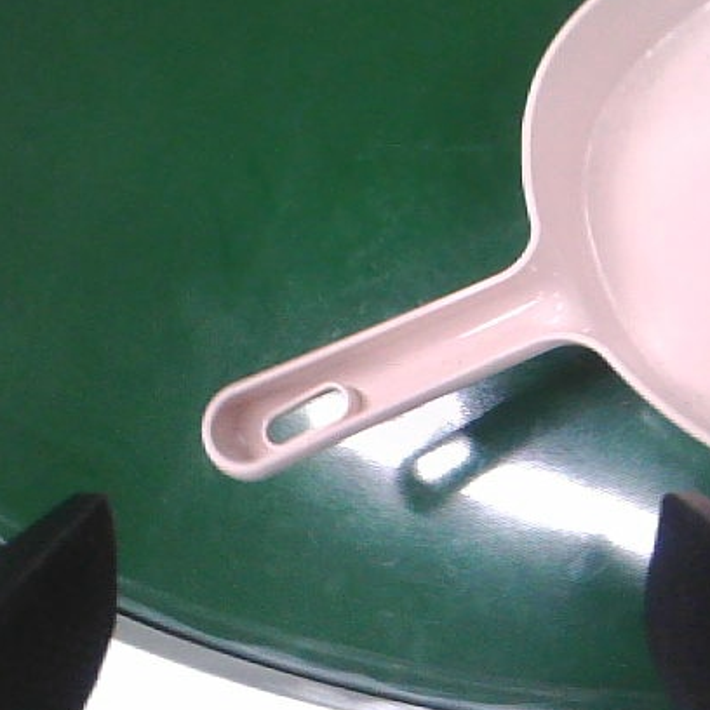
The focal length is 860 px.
Q1. Suppose the handle gets nudged to the right in the picture; would it end up more centred?
A1. No

Q2. If I flick the handle sideways toward whichever left-or-right border of the image is closest, does it go right or left?
A2. Right

